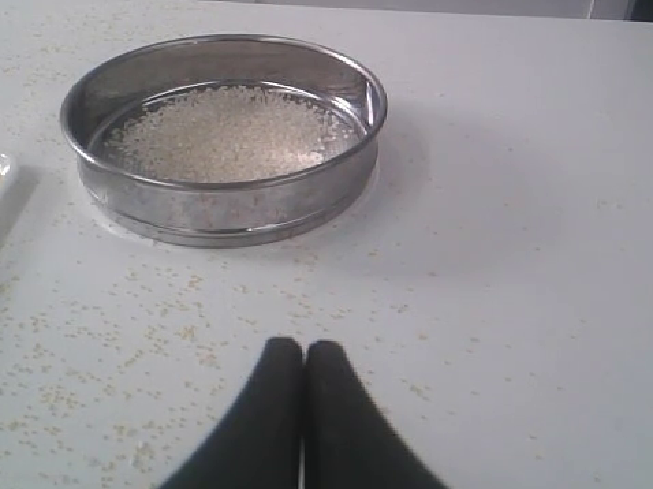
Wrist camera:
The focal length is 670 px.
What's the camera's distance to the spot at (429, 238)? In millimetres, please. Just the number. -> 393
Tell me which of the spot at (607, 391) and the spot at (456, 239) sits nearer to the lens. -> spot at (607, 391)
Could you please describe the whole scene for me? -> A round, silver metal container with pale grains inside sits on a white, speckled surface. Part of a white object shows at the left edge, and two dark gripper fingers reach in from the bottom. The right side of the surface is mostly clear.
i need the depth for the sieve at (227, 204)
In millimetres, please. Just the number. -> 358
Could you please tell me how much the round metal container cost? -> I'm sorry, but the photo can't show what it cost.
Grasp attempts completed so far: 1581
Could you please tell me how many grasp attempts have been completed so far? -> So far, 1581 grasp attempts have been completed.
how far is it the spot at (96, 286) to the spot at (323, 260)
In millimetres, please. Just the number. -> 123
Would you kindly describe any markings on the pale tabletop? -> The tabletop is scattered with small brownish-tan specks.
